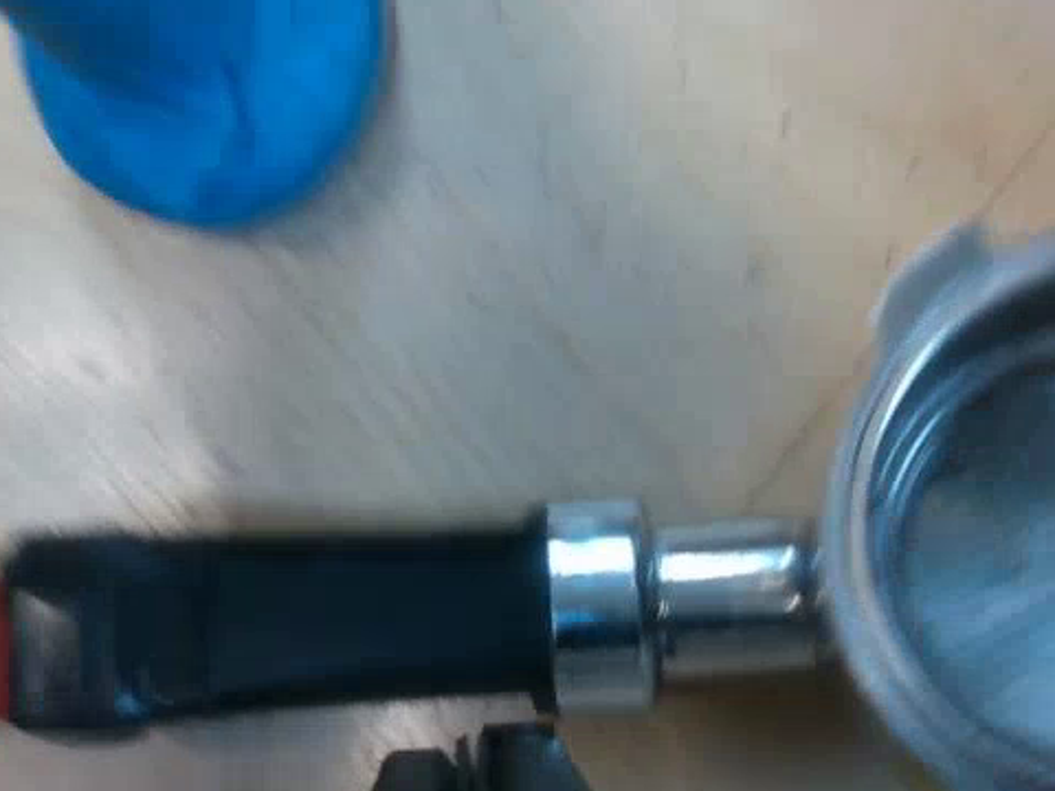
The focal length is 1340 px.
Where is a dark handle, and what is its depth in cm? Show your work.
Pixel: (135, 631)
Opposite edges: (14, 635), (548, 611)
Apparent size = sqrt((548 - 14)^2 + (635 - 611)^2) = 535 px
Physical size ≈ 6.5 cm
Depth = focal length * physical size / apparent size = 1340 * 6.5 / 535 = 16.3 cm
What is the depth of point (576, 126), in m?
0.170
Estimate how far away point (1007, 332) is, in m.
0.133
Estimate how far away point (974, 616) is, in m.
0.147
